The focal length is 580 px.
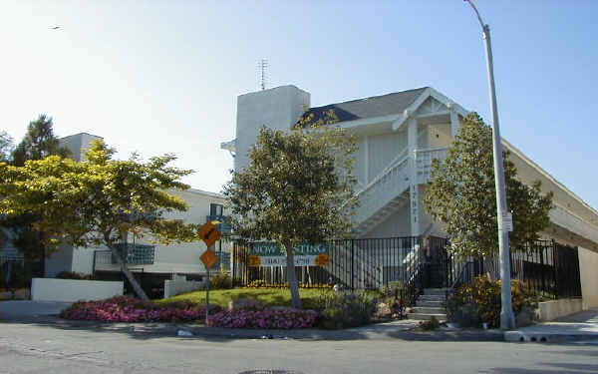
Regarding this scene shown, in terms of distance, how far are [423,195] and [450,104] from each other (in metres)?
3.57

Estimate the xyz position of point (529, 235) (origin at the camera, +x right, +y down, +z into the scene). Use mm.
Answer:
(6092, 1290, 15344)

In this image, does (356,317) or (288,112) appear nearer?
(356,317)

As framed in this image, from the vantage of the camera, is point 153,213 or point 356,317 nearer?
point 356,317

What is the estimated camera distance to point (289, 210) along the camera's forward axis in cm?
1605

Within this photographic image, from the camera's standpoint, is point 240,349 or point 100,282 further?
point 100,282

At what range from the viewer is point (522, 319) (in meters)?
14.1

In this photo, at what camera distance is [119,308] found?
17531 millimetres

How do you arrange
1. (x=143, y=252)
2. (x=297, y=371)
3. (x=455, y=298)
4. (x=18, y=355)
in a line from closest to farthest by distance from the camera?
(x=297, y=371)
(x=18, y=355)
(x=455, y=298)
(x=143, y=252)

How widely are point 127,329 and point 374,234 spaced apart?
1161 cm

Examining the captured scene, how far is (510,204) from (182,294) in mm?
12339

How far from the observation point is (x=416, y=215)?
21.0 metres

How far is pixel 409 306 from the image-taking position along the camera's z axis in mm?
17109

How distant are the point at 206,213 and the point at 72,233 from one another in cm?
1631

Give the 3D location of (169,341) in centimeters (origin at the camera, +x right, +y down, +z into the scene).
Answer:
(-279, 333, 1254)

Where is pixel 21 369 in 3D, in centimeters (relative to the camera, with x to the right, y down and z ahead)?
(-383, 252, 802)

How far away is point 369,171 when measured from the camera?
25.1 m

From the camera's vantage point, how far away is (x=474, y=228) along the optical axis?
15.2m

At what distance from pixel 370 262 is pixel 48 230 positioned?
35.5 ft

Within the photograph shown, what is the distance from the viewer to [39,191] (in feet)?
58.9

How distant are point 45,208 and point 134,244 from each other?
38.2 ft

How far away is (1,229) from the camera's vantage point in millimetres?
27453

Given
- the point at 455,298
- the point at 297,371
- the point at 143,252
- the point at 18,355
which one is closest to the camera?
the point at 297,371
